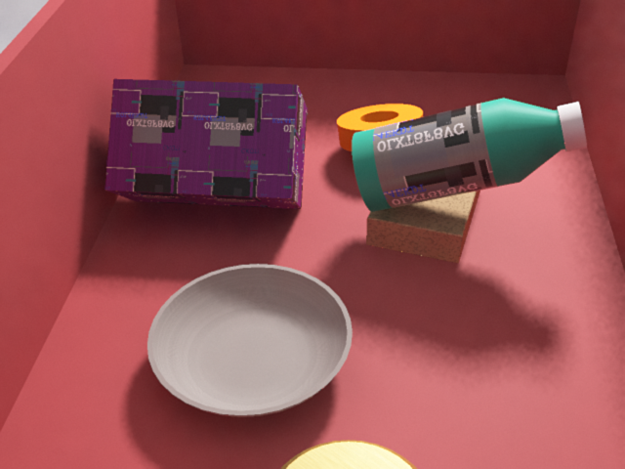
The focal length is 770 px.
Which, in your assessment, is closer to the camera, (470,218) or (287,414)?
(287,414)

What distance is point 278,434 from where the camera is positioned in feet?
1.432

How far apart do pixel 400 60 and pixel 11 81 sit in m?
0.422

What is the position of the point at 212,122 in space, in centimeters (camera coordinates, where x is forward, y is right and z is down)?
(54.1, -7.0, -7.8)

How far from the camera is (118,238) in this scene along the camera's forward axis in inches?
22.59

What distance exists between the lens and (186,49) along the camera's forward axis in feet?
2.545

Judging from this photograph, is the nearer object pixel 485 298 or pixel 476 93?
pixel 485 298

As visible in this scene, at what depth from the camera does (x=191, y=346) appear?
0.481 meters

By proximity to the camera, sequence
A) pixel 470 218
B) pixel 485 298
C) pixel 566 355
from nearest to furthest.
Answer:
pixel 566 355 < pixel 485 298 < pixel 470 218

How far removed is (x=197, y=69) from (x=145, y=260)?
0.948ft

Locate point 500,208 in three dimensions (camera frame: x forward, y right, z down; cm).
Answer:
(59.1, 14.4, -2.0)

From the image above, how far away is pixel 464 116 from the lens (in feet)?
1.638

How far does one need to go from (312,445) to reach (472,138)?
214 mm

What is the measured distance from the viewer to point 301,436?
0.435 m

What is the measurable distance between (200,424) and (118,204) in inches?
8.98

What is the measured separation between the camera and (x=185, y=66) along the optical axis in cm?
78.3

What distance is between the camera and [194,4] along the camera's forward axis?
74.4cm
